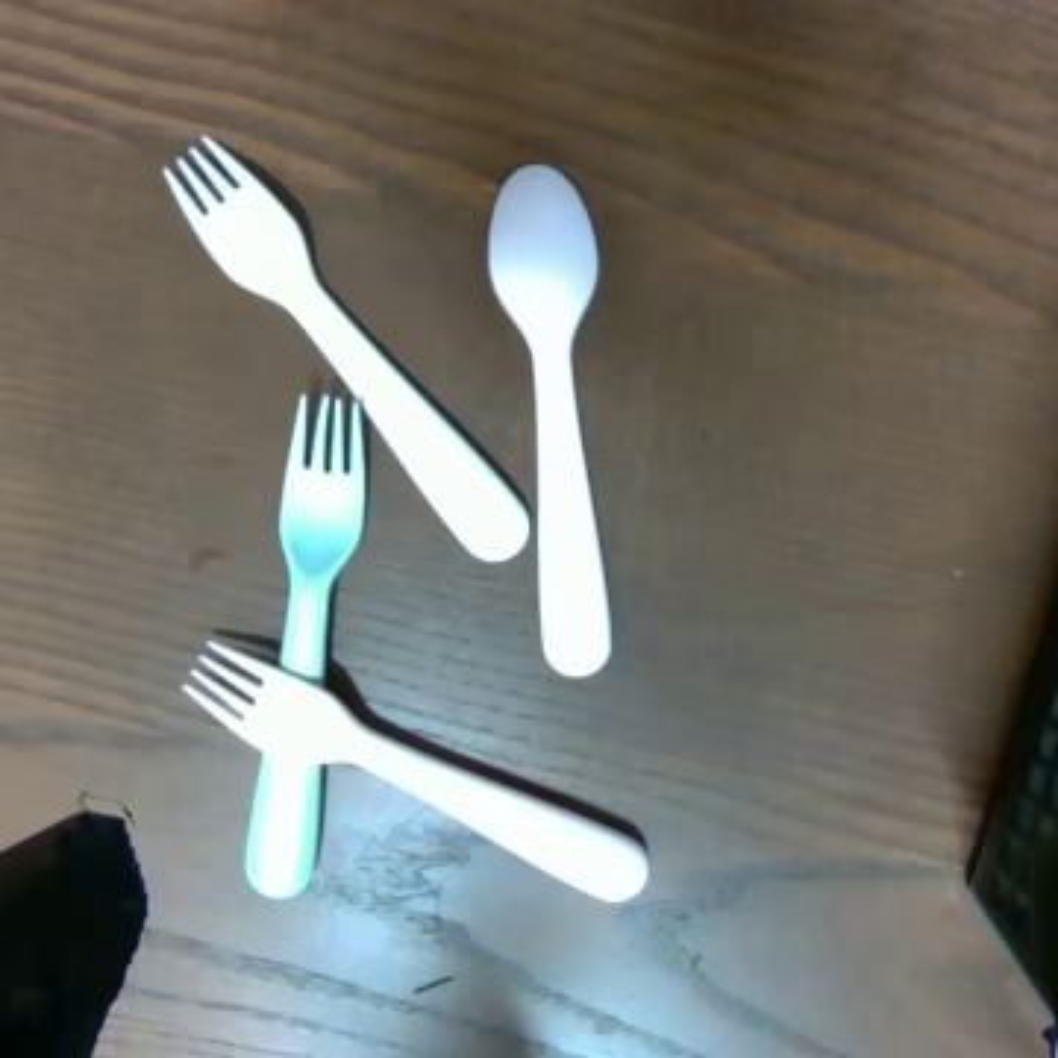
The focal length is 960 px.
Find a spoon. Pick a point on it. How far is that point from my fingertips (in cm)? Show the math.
Where the fingertips would meet: pixel (562, 868), depth ~ 9.5 cm
Spoon: pixel (542, 245), depth ~ 29.5 cm
Forward = object depth - fingertip depth = 29.5 - 9.5 = 20.0 cm
Right of the fingertips ~ -0.8 cm
Down from the fingertips ~ -12.2 cm
Straight-line distance = sqrt(forward**2 + right**2 + down**2) = sqrt(20.0**2 + (-0.8)**2 + (-12.2)**2) = 23.4 cm
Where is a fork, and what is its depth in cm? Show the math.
Position in the image: (242, 218)
Opposite edges: (184, 156), (520, 549)
Apparent span = sqrt((520 - 184)**2 + (549 - 156)**2) = 517 px
Physical span ~ 16.1 cm
Distance = focal length * physical span / apparent span = 960 * 16.1 / 517 = 29.9 cm
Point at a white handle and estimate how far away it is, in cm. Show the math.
Position in the image: (462, 486)
Opposite edges: (303, 295), (515, 550)
Apparent span = sqrt((515 - 303)**2 + (550 - 295)**2) = 332 px
Physical span ~ 10.4 cm
Distance = focal length * physical span / apparent span = 960 * 10.4 / 332 = 30.1 cm
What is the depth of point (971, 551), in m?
0.314
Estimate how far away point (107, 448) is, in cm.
30.1
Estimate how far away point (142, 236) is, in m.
0.297
